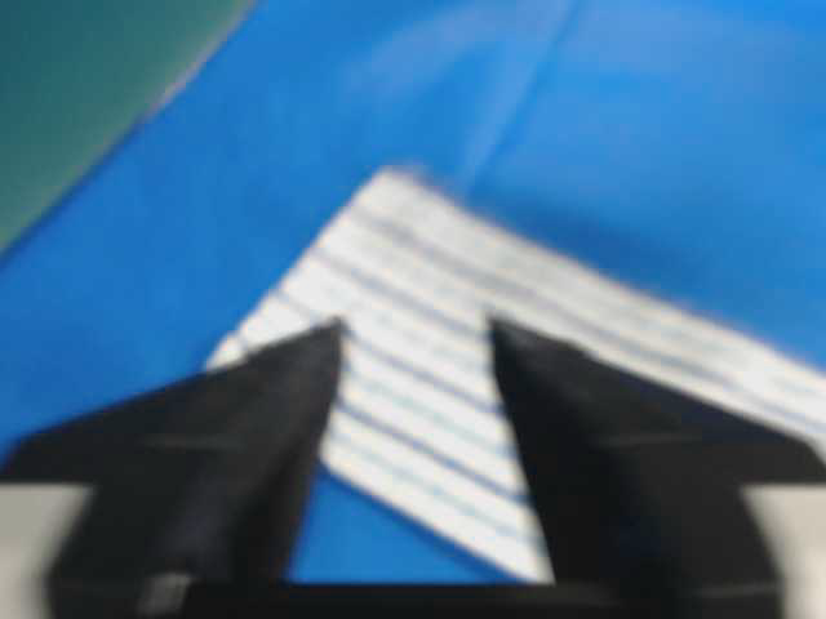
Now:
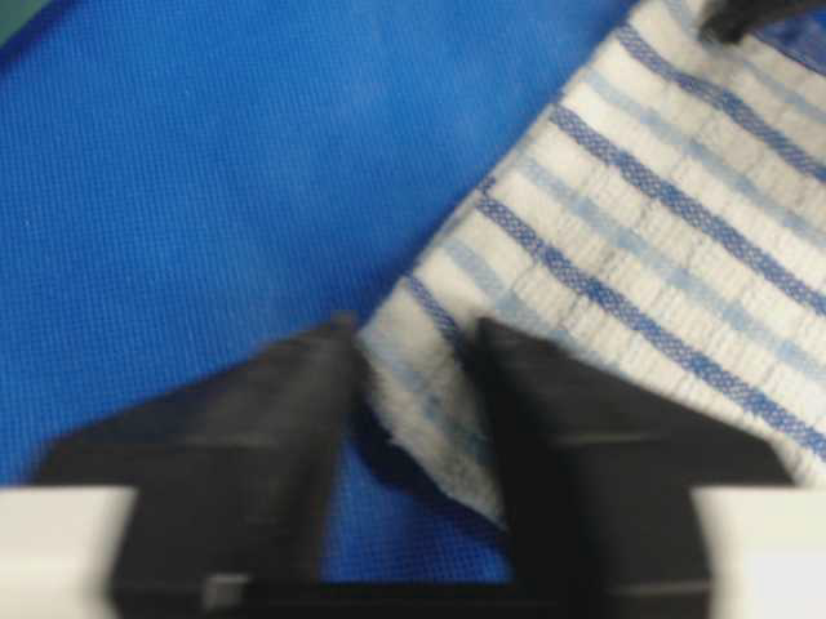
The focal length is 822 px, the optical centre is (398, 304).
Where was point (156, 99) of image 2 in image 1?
[88, 265]
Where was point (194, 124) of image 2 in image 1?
[109, 275]
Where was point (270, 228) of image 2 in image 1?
[154, 324]
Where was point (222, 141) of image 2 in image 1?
[125, 282]
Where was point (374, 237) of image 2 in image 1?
[210, 322]
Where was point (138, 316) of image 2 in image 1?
[84, 375]
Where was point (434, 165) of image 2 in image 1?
[241, 283]
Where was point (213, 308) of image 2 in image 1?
[125, 367]
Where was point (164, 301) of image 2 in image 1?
[98, 366]
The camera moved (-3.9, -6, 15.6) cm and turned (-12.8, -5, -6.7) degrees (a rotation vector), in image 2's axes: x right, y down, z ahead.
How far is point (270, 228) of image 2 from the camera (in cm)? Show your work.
In image 1: (154, 324)
Lens distortion: small
With the camera's turn undone = (154, 324) rotated by (12.8, 5, 6.7) degrees = (236, 115)
Shift in y = 115 − 228 = -113 px
Pixels from centre = 115 − 304 = -189 px
Depth = (focal length × move down − pixels from centre × move ahead) / shift = (822 × (-6) − (-189) × 15.6) / (-113) = (-4932 − (-2948.4)) / (-113) = -1983.6 / (-113) = 17.6 cm
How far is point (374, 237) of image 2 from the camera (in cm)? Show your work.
In image 1: (210, 322)
Lens distortion: small
With the camera's turn undone = (210, 322) rotated by (12.8, 5, 6.7) degrees = (291, 119)
Shift in y = 119 − 237 = -118 px
Pixels from centre = 119 − 304 = -185 px
Depth = (focal length × move down − pixels from centre × move ahead) / shift = (822 × (-6) − (-185) × 15.6) / (-118) = (-4932 − (-2886)) / (-118) = -2046 / (-118) = 17.3 cm
